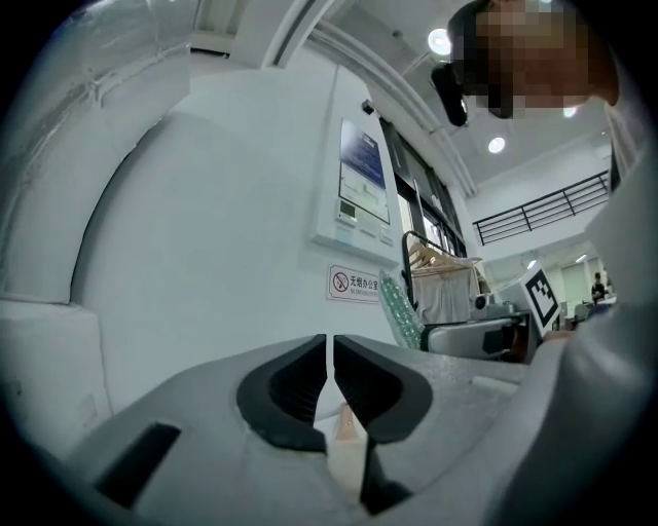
ok so point x=403, y=155 and point x=410, y=287, which one is further away from the camera in this shot
Answer:
point x=403, y=155
Tell me the distance from the camera to point x=452, y=216. [centimeters] Leave out the unit.
Answer:
345.6
is point x=292, y=282 closer than 31cm to the camera
Yes or no?
Answer:
No.
What is the direct line distance between point x=360, y=228 and point x=403, y=155? [centimeters] Leave out the unit.
Answer:
239.2
Could you estimate how far point x=436, y=176 is from the camera? [centimeters] Leave out the unit.
Answer:
337.5
